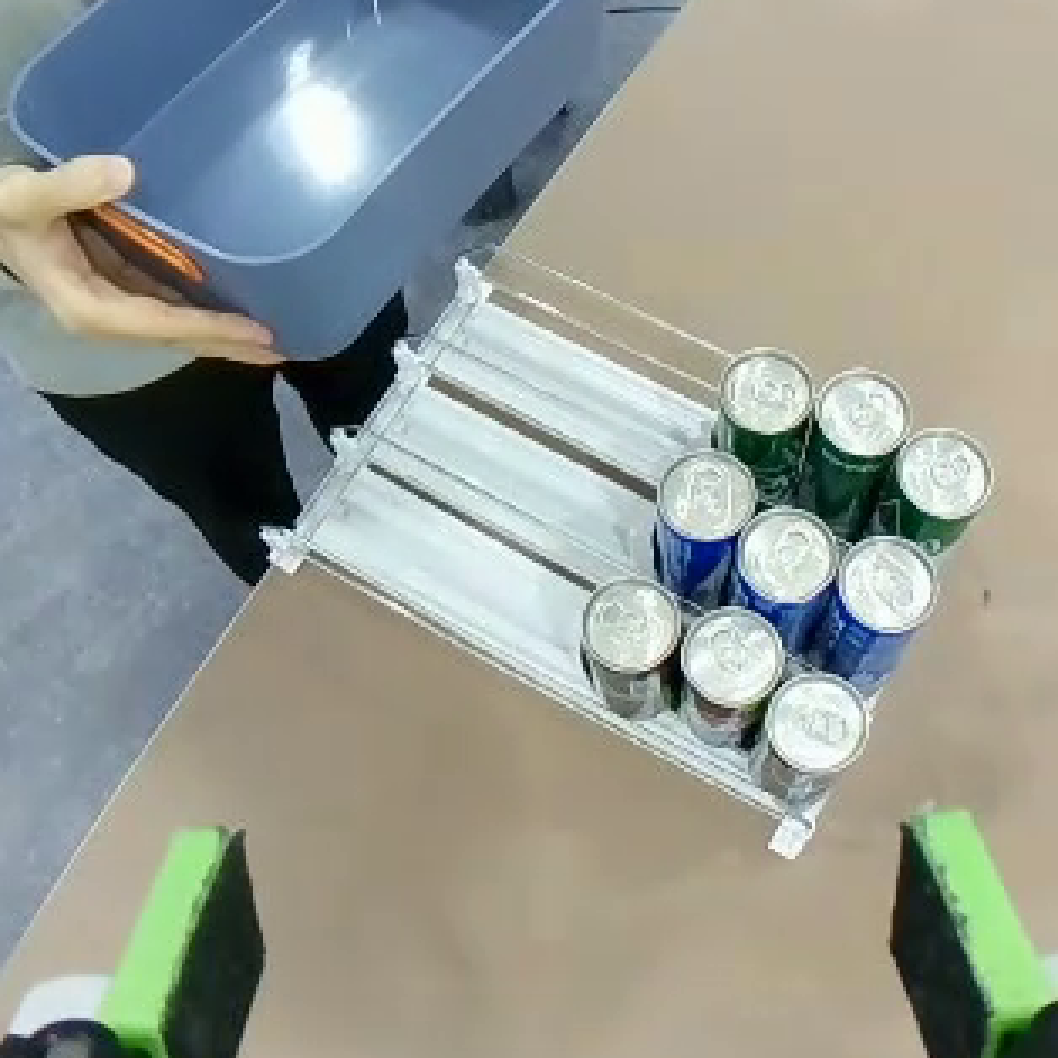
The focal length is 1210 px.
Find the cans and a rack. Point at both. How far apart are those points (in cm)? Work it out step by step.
Cans: pixel (793, 574), depth ≈ 60.1 cm
Rack: pixel (490, 439), depth ≈ 79.3 cm
Offset in the image plane ≈ 18.0 cm
Depth offset = 79.3 - 60.1 = 19.2 cm
Straight-line distance = √(offset in the image plane² + depth offset²) = √(18.0² + 19.2²) = 26.3 cm
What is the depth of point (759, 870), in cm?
67.7
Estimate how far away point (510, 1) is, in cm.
64.6
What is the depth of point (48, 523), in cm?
178.0
